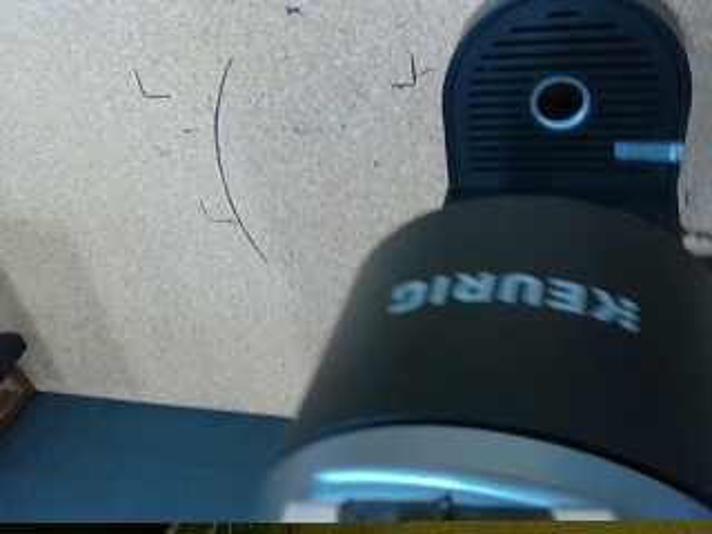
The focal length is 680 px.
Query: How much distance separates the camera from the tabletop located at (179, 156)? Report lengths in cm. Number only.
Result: 46.9
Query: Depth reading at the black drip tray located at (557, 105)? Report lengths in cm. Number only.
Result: 34.3
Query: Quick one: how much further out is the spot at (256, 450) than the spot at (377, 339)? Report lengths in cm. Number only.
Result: 46.1
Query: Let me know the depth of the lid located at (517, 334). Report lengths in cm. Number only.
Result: 14.6
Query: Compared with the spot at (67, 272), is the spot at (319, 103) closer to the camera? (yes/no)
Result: Yes.
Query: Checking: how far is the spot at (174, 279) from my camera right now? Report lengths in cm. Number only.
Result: 55.6
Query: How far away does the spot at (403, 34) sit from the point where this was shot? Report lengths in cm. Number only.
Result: 37.0
